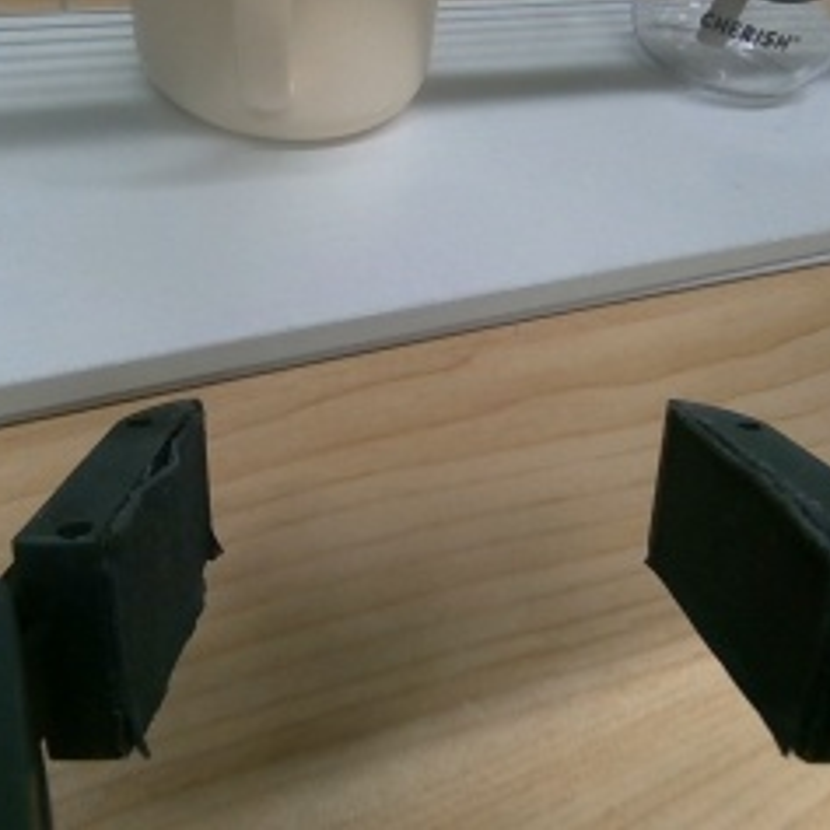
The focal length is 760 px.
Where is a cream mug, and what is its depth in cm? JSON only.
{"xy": [292, 61], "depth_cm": 18.8}
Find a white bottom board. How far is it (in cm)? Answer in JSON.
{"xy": [145, 253], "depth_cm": 17.7}
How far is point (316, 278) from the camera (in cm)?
17.9
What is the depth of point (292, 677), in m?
0.137
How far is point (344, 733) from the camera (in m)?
0.132
